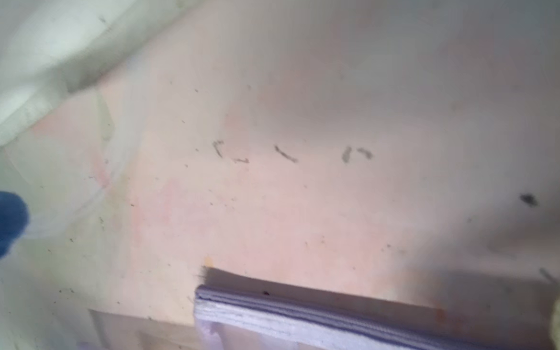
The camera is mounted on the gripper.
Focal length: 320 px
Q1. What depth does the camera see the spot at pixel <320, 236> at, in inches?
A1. 5 inches

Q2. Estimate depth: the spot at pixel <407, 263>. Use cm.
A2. 11 centimeters

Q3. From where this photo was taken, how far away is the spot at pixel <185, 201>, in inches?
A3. 6 inches

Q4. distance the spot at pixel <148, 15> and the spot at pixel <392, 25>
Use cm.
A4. 9 centimeters

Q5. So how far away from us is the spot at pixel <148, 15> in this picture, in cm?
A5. 13 centimeters

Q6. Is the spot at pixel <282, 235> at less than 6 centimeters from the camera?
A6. no

